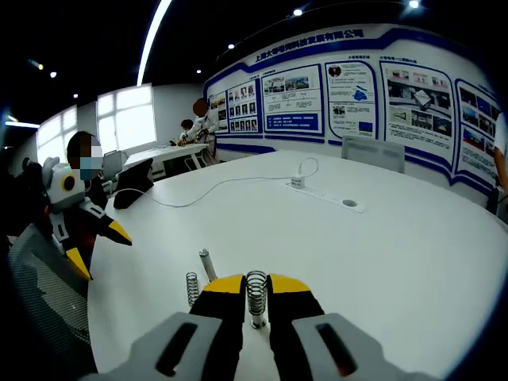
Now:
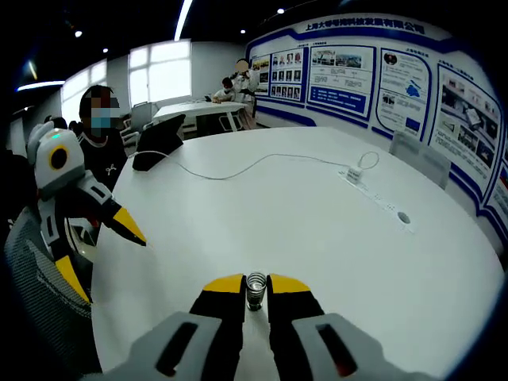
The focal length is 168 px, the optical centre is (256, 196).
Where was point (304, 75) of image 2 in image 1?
[258, 105]
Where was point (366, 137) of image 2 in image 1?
[322, 151]
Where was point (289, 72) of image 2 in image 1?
[244, 106]
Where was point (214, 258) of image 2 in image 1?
[183, 256]
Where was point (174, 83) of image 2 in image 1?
[139, 130]
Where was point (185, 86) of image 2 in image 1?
[150, 133]
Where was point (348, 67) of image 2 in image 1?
[297, 90]
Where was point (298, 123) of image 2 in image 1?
[257, 153]
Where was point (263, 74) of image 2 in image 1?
[221, 111]
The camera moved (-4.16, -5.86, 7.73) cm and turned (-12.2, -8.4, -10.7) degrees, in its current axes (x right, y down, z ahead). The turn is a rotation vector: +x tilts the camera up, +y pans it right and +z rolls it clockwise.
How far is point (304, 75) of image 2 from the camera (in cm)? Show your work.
Same point in image 1: (258, 105)
Lens distortion: too large to triangulate
Estimated depth ≈ 219.1 cm
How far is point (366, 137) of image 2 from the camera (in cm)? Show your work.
Same point in image 1: (322, 151)
Lens distortion: too large to triangulate
Estimated depth ≈ 175.2 cm
